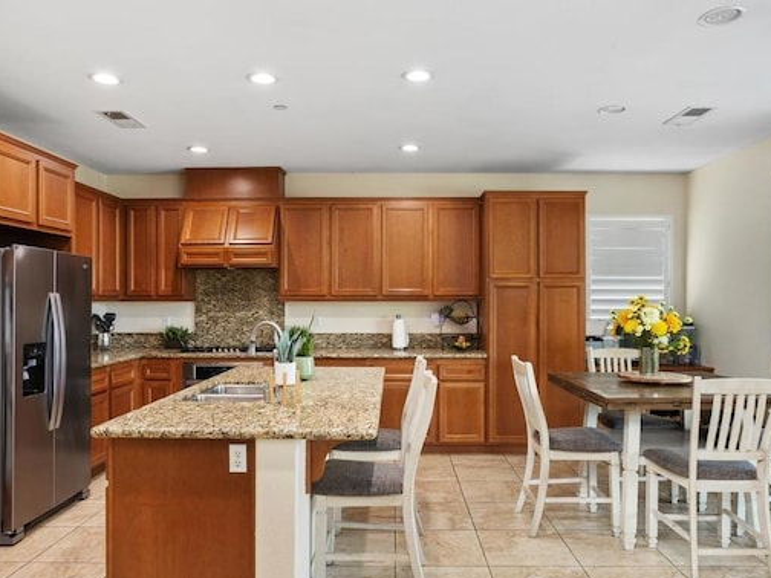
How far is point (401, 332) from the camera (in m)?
5.645
